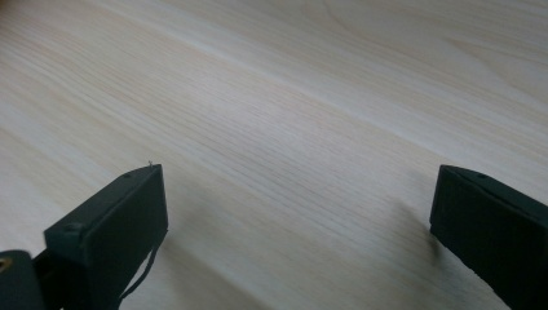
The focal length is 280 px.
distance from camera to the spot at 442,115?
Around 0.123 meters.
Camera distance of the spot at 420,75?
About 0.135 meters.
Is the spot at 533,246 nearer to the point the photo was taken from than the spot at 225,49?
Yes.
